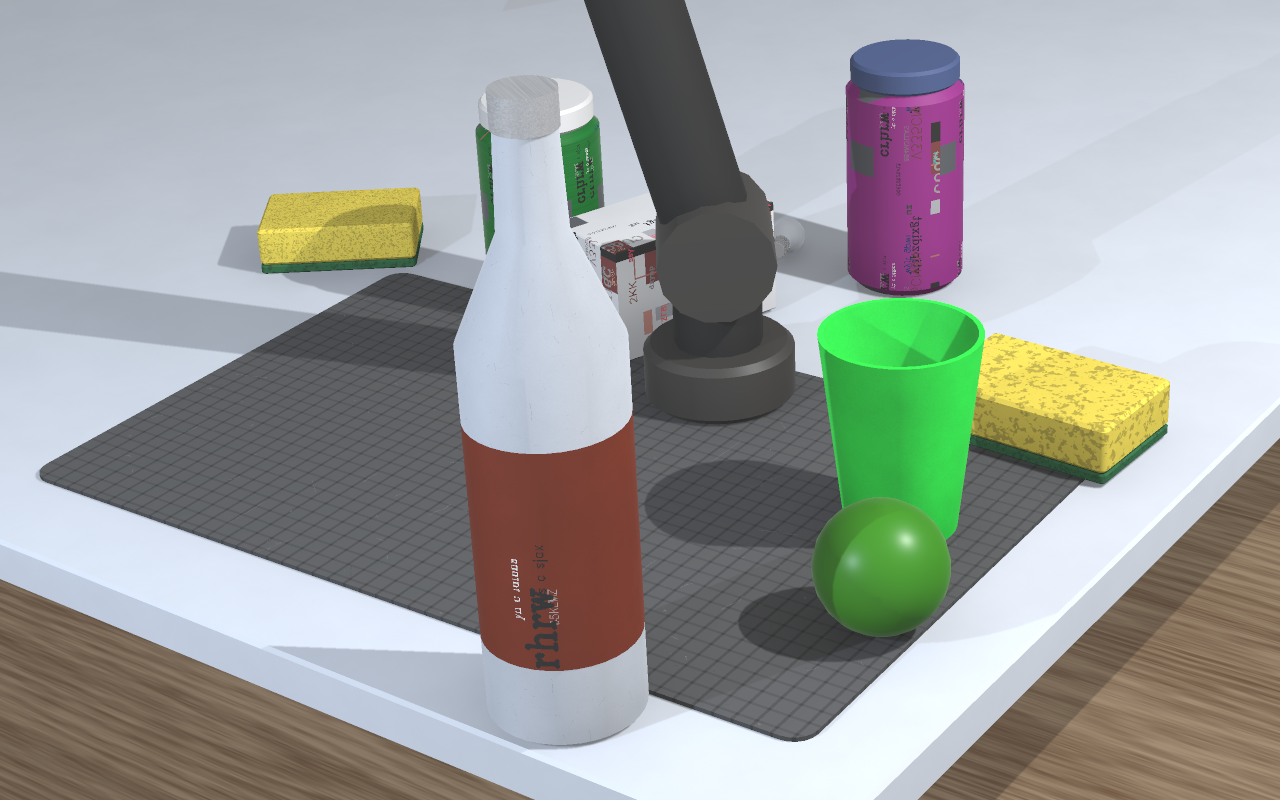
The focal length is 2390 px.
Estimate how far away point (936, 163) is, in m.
1.467
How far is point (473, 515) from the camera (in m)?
1.058
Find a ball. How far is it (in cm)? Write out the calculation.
Location: (881, 567)
Edges: (832, 518), (930, 616)
Span in the image = sqrt((930 - 832)^2 + (616 - 518)^2) = 139 px
Physical span: about 6.6 cm
Depth = focal length * physical span / span in the image = 2390 * 6.6 / 139 = 113.5 cm
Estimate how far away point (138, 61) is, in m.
2.005
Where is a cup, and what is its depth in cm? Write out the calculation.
Location: (902, 407)
Edges: (827, 403), (971, 424)
Span in the image = sqrt((971 - 827)^2 + (424 - 403)^2) = 146 px
Physical span: about 7.3 cm
Depth = focal length * physical span / span in the image = 2390 * 7.3 / 146 = 119.5 cm
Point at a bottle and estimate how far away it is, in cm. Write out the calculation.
Location: (549, 452)
Edges: (516, 76), (577, 743)
Span in the image = sqrt((577 - 516)^2 + (743 - 76)^2) = 670 px
Physical span: about 30.6 cm
Depth = focal length * physical span / span in the image = 2390 * 30.6 / 670 = 109.2 cm
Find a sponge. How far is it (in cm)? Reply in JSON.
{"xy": [1065, 409], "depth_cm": 128.4}
